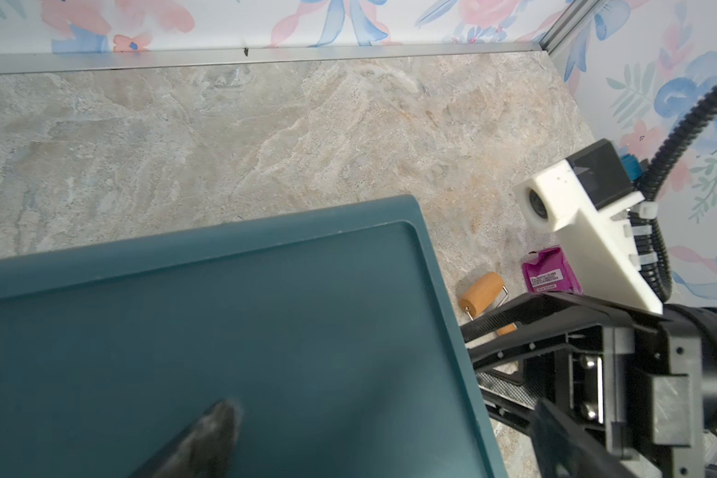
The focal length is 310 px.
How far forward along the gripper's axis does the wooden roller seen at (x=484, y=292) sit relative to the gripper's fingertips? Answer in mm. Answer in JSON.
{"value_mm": 243}
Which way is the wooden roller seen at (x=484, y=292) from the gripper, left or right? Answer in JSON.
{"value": "right"}
